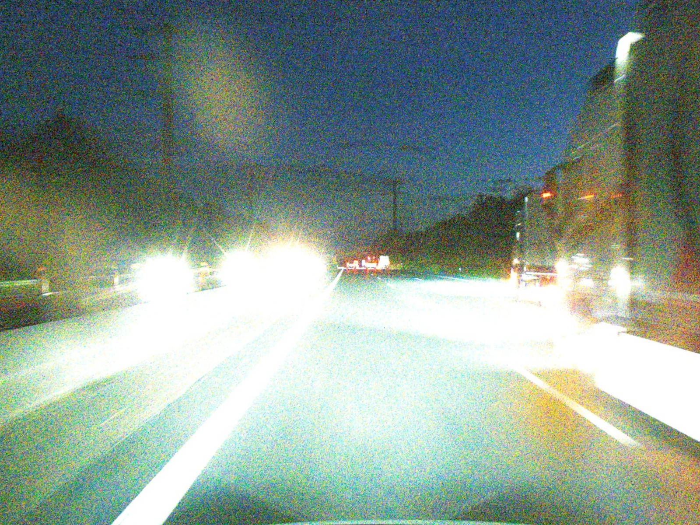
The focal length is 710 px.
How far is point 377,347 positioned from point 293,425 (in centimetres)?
600

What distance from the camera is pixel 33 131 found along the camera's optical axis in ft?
236

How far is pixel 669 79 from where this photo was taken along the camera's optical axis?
6639 millimetres

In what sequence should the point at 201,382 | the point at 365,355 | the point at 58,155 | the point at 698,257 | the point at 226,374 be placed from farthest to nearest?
1. the point at 58,155
2. the point at 365,355
3. the point at 226,374
4. the point at 201,382
5. the point at 698,257

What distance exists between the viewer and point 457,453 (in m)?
5.60

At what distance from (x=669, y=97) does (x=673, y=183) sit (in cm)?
75

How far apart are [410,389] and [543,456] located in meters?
3.02

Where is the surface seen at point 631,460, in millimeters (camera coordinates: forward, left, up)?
(5480, -2212, -1475)

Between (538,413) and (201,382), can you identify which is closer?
(538,413)

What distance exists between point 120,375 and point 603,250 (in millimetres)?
6232

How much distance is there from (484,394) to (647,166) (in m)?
3.00

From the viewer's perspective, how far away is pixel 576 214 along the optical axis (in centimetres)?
831

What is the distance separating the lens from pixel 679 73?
6.50 meters

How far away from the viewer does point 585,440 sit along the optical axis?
6087 millimetres

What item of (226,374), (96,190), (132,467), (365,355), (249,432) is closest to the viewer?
(132,467)

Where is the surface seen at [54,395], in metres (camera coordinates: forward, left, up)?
(7.73, 3.19, -1.37)

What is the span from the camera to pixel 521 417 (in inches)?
274

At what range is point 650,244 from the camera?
22.0ft

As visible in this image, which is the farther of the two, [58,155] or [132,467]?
[58,155]

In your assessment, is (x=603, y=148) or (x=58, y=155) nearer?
(x=603, y=148)

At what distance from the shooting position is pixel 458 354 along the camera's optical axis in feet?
37.8

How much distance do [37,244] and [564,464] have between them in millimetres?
57109

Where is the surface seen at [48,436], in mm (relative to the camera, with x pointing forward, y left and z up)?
(6132, 2578, -1416)
